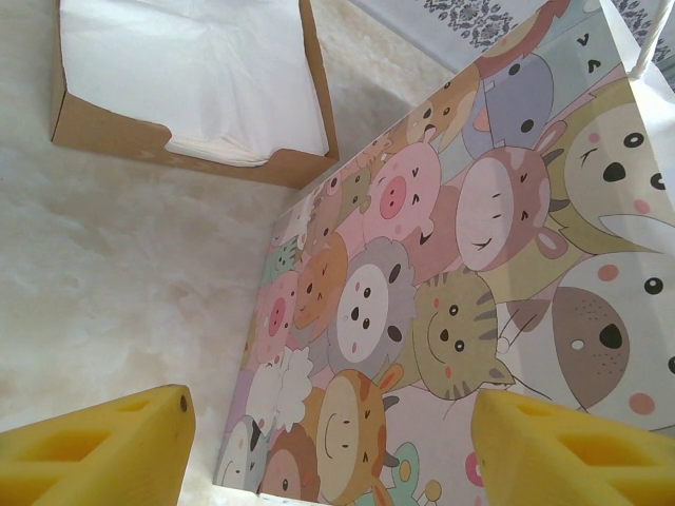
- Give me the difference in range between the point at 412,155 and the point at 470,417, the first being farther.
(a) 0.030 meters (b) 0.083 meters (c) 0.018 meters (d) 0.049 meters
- b
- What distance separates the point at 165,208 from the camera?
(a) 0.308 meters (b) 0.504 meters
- a
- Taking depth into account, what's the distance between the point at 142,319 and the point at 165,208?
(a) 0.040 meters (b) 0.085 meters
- b
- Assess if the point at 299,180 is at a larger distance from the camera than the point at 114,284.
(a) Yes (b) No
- a
